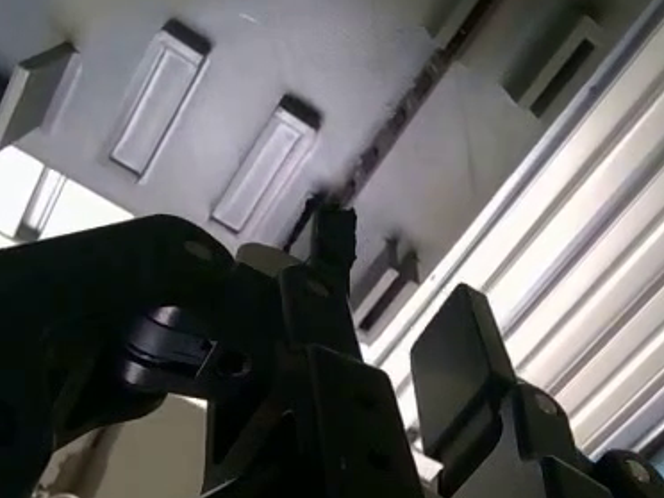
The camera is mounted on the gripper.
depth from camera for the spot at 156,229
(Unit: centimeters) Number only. 10.8
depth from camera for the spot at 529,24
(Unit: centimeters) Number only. 25.2
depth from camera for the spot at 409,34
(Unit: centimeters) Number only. 25.6
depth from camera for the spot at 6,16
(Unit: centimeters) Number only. 26.1
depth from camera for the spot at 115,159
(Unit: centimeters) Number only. 27.5
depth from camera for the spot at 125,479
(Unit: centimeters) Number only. 47.2
